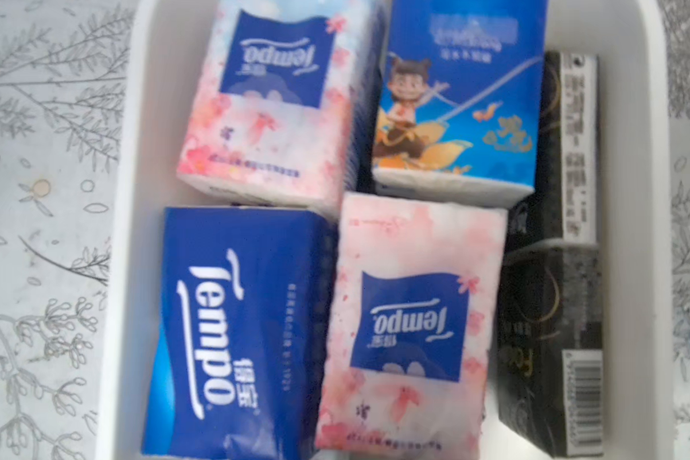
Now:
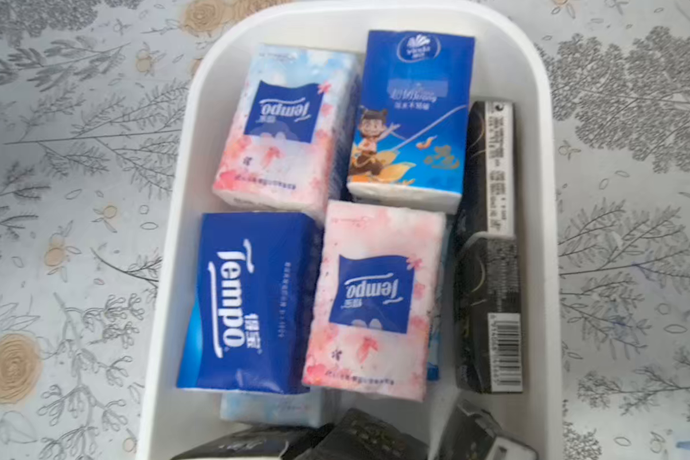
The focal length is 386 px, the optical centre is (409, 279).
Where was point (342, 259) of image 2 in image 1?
[366, 278]
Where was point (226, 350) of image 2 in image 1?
[209, 409]
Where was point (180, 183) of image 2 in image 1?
[129, 159]
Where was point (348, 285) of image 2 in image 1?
[376, 314]
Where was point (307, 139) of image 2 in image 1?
[314, 102]
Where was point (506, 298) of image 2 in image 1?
[586, 330]
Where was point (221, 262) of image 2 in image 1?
[196, 283]
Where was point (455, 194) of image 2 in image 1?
[526, 187]
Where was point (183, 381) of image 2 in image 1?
[151, 445]
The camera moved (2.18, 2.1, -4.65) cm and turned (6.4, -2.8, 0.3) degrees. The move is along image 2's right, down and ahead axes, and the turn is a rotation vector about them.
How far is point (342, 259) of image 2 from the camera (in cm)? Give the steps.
In image 1: (366, 278)
Lens distortion: small
Without the rotation = (366, 278) rotated by (-6.4, 2.8, -0.3) degrees = (385, 321)
Shift in y = 321 - 259 = 62 px
Pixels from centre = 321 - 279 = 42 px
Depth = (focal length * move down - pixels from centre * move ahead) / shift = (386 * 2.1 - 42 * (-4.65)) / 62 = (810.6 - (-195.3)) / 62 = 1005.9 / 62 = 16.2 cm
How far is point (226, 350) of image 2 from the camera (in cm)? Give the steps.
In image 1: (209, 409)
Lens distortion: small, but non-square pixels can throw off triangulation
Depth by eye: about 15.8 cm
